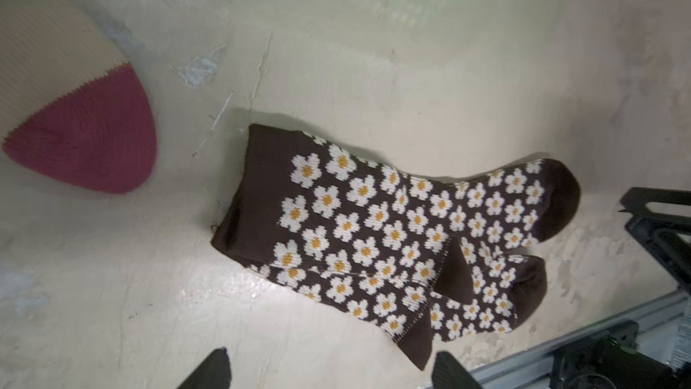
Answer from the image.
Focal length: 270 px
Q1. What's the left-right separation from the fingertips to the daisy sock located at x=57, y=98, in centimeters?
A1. 11.5 centimeters to the left

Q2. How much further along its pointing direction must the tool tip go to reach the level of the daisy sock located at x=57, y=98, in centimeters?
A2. ~5.6 centimeters

